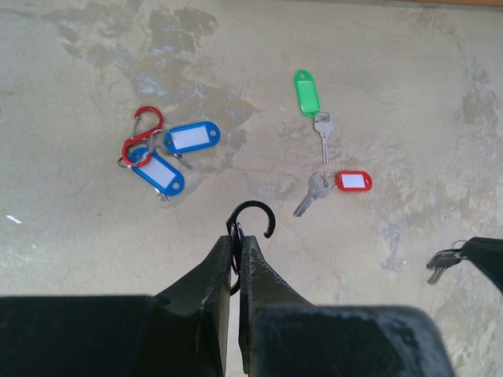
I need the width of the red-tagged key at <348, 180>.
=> About 22 mm.
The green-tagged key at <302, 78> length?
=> About 49 mm.
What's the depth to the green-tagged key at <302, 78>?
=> About 305 mm.
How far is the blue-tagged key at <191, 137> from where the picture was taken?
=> About 258 mm.
